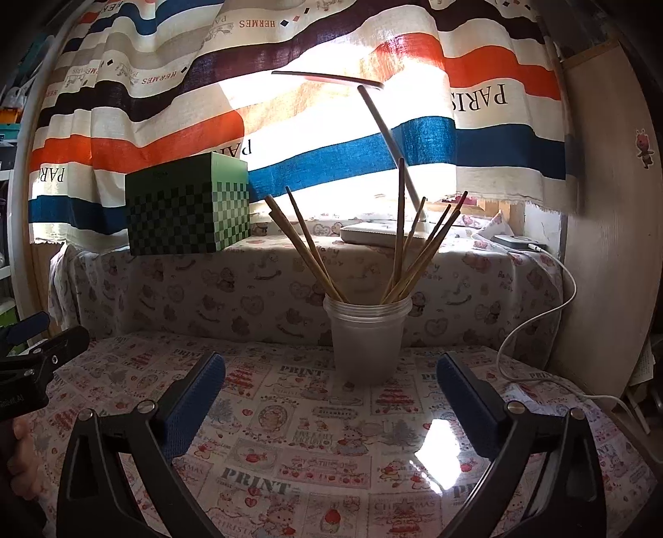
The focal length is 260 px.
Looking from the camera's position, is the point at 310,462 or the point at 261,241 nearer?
the point at 310,462

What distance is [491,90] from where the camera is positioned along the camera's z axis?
238mm

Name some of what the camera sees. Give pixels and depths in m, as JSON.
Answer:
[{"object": "box", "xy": [186, 207], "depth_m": 0.287}]

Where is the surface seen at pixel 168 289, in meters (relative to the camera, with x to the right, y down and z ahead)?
(-0.260, 0.016, 0.346)

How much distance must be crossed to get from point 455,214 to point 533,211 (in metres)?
0.307

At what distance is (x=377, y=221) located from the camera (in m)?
0.418

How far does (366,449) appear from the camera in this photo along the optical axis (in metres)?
0.181

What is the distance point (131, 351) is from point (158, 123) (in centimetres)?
38.8

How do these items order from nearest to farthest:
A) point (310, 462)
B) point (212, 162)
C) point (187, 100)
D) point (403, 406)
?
1. point (310, 462)
2. point (403, 406)
3. point (212, 162)
4. point (187, 100)

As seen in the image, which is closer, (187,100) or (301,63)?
(187,100)

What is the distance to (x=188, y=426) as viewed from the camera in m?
0.066

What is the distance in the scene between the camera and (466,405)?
0.073 metres

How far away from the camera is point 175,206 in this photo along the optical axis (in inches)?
11.29

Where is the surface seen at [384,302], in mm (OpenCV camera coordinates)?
(51, 23, 244)

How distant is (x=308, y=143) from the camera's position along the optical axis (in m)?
0.388

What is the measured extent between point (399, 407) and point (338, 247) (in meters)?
0.203

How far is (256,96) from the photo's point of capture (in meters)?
0.374

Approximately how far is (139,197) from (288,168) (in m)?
0.254
